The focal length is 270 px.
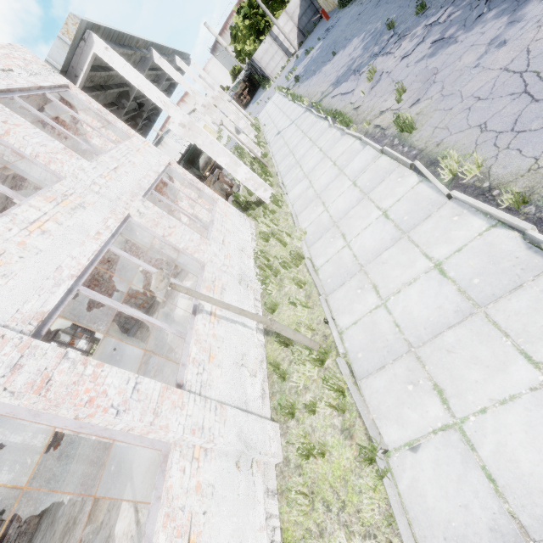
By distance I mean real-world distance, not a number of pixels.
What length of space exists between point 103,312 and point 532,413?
16.0 m

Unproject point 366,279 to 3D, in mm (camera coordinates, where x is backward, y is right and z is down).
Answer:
(-5270, 1853, 156)

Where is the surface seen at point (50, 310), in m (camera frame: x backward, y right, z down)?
(-3.78, -3.08, 0.54)

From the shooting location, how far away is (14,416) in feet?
9.66

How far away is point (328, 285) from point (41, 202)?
573 cm

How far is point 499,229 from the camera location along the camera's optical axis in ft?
12.7

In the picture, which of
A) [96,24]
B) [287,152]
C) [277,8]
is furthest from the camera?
[277,8]

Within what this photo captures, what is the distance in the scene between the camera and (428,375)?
3570mm

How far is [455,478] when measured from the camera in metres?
2.83

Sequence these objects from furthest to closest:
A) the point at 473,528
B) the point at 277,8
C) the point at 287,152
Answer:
the point at 277,8
the point at 287,152
the point at 473,528

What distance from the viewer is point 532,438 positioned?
8.54 feet

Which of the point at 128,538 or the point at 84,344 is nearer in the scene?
the point at 128,538

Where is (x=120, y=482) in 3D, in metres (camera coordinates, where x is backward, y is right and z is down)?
(-6.04, -3.35, 4.69)

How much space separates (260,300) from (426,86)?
720 cm

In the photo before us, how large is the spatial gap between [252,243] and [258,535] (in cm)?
812

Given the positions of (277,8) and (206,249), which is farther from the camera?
(277,8)

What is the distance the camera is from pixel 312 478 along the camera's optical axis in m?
4.03

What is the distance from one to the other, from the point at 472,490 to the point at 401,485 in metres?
0.75

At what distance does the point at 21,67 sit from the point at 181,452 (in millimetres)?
10236

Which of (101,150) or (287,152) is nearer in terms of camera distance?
(101,150)

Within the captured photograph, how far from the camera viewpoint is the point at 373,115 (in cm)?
868

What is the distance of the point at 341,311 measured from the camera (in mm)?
5336

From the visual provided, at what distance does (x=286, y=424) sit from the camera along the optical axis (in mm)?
4926
